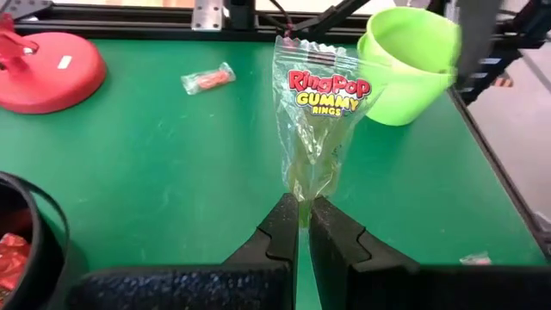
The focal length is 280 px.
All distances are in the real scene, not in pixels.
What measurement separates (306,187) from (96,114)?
15.59 inches

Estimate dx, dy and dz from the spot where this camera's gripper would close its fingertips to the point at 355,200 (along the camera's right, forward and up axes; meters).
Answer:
(0.089, 0.246, -0.035)

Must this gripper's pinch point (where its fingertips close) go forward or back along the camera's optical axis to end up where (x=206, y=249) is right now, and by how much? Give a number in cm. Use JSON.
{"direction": "forward", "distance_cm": 19.6}

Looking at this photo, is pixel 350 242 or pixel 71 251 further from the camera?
pixel 71 251

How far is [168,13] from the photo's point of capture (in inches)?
19.92

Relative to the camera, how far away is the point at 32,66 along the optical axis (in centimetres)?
38.3

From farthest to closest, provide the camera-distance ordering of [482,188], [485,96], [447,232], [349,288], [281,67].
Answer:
1. [485,96]
2. [482,188]
3. [447,232]
4. [281,67]
5. [349,288]

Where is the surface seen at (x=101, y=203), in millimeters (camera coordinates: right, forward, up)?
(-205, 321, -53)

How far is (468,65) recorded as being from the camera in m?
0.082

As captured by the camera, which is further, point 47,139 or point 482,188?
point 482,188

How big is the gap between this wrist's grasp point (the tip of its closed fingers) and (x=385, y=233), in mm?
266

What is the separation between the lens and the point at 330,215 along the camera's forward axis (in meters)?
0.085

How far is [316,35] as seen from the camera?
20.21 inches

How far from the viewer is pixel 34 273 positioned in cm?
18.2

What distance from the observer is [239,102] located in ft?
1.387

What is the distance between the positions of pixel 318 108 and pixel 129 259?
0.955 feet

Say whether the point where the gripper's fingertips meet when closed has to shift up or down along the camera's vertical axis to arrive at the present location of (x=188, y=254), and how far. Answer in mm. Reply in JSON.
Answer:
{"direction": "down", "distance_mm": 85}

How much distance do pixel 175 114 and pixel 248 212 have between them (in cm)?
18.3

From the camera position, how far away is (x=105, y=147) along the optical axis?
1.182 ft

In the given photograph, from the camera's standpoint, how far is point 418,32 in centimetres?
41.9

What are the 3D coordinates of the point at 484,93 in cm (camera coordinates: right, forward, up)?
(130.9, 175.2, 41.0)

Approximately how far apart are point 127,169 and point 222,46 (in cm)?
27.1

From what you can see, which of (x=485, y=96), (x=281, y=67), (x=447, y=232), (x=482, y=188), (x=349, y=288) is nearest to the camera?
(x=349, y=288)

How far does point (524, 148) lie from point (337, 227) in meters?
1.999

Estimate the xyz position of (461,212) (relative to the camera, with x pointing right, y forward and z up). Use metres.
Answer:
(0.241, 0.362, -0.071)

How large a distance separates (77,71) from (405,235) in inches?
19.42
